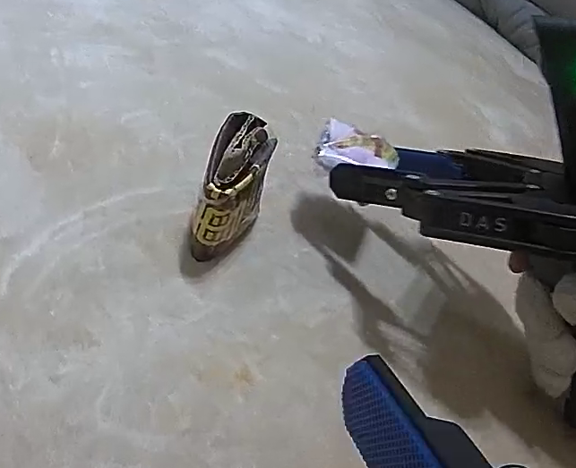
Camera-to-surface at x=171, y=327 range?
~22.7 centimetres
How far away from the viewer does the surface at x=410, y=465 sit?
~9.3 centimetres
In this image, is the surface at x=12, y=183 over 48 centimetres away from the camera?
No
